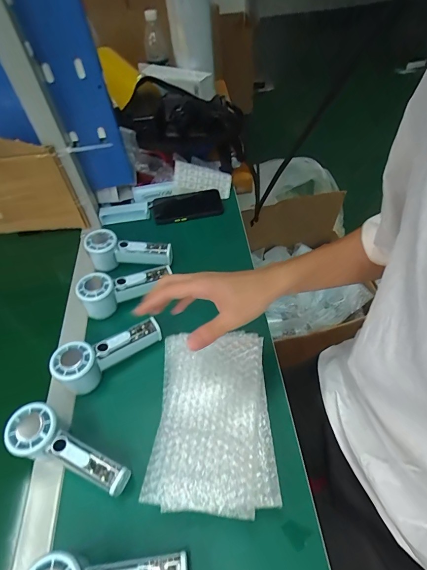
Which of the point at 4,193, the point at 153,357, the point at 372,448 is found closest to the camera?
the point at 372,448

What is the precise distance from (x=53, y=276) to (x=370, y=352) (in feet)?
2.525

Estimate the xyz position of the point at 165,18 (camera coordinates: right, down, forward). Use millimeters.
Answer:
(-134, -741, 906)

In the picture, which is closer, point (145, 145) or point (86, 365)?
point (86, 365)

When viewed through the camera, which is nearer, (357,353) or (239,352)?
(357,353)

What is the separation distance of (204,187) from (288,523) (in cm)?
61.2

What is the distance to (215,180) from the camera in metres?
0.726

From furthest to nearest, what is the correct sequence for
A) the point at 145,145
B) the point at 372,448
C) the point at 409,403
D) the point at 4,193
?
the point at 145,145 > the point at 4,193 > the point at 372,448 > the point at 409,403

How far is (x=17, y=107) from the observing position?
59.4 cm

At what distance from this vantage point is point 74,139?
585 mm

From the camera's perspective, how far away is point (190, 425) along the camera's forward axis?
1.365 feet

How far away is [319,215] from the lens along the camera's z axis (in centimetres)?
111.2

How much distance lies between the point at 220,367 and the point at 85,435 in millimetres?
210

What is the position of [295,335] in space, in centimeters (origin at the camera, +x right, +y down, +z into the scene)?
(23.3, 14.4, 92.4)

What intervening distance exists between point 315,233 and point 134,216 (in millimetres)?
728

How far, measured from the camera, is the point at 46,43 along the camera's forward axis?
506 millimetres

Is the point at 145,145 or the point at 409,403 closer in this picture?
the point at 409,403

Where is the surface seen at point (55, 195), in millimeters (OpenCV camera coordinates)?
(-297, -168, 613)

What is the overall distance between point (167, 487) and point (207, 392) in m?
0.122

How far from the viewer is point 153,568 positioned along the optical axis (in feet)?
1.045

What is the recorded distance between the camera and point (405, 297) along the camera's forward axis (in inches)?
10.84

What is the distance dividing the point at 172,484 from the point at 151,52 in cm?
103.2

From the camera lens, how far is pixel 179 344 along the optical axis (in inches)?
18.90
